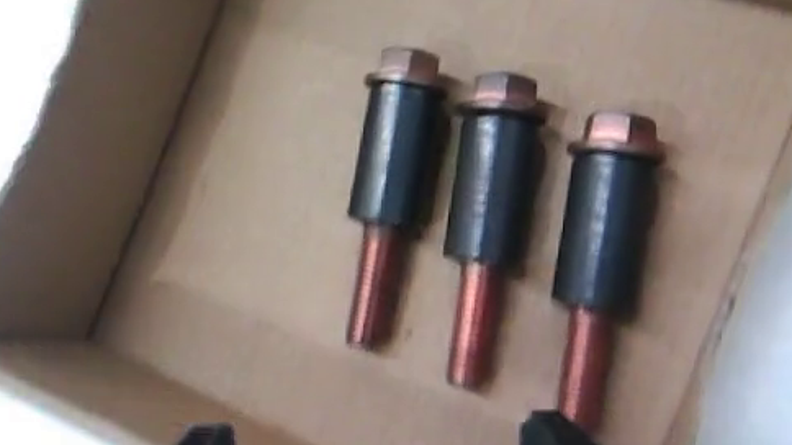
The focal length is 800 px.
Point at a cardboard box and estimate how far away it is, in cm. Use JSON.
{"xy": [156, 285], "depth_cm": 21.7}
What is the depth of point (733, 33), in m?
0.18
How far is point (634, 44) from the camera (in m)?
0.19
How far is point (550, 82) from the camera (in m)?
0.19
